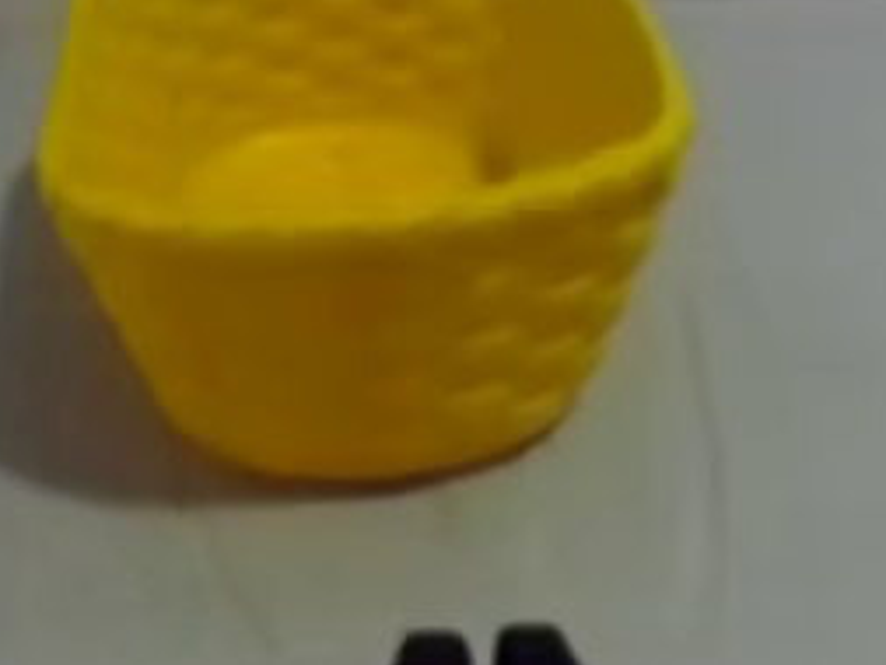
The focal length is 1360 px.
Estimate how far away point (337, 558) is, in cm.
40.9
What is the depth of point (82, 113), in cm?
42.7
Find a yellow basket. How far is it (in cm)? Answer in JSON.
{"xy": [369, 117], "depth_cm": 56.7}
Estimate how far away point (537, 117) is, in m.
0.525
